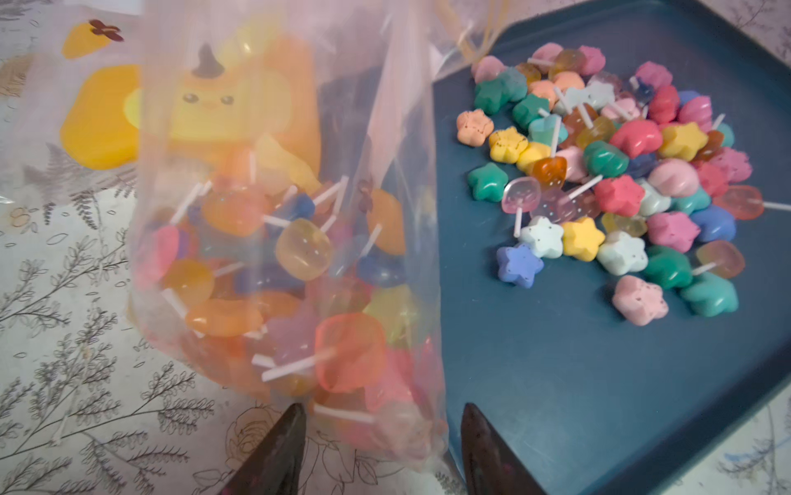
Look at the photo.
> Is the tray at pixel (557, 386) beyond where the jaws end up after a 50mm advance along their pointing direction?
nope
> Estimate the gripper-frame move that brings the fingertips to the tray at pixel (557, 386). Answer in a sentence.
The TCP reaches the tray at pixel (557, 386) after a tool-frame translation of 84mm right, 27mm down and 32mm forward.
